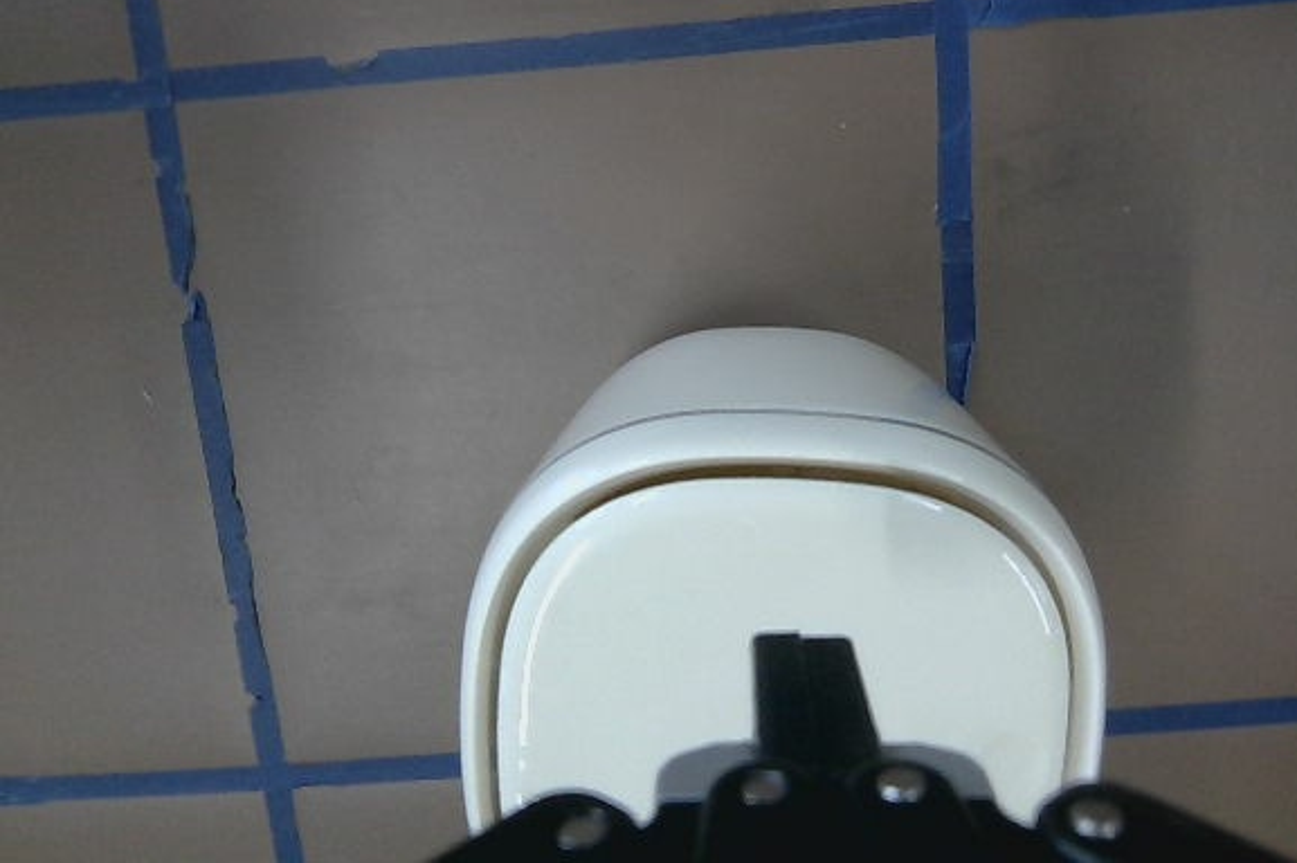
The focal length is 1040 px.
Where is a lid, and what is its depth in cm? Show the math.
Location: (637, 614)
Opposite edges: (502, 648), (1066, 648)
Size in the image = 1066 − 502 = 564 px
True size ≈ 11.0 cm
Depth = focal length × true size ÷ size in the image = 1040 × 11.0 ÷ 564 = 20.3 cm
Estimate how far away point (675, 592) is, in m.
0.200
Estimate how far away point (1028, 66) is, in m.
0.310
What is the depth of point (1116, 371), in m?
0.328
